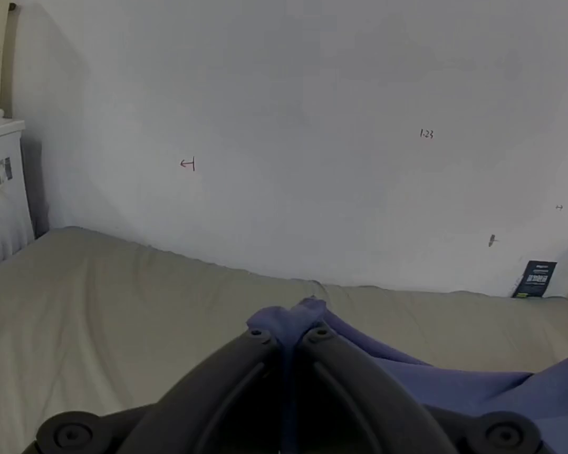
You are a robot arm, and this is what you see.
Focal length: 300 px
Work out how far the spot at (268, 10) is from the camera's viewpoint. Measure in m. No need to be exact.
0.62 meters
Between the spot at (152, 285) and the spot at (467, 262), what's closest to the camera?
the spot at (152, 285)
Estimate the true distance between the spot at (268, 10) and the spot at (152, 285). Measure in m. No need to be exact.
0.76 meters
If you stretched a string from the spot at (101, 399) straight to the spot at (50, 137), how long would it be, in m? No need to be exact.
0.91 meters
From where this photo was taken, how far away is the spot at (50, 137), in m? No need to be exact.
0.83 meters
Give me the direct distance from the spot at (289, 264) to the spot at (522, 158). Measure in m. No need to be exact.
0.80 meters
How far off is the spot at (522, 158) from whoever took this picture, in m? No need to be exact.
0.71 meters
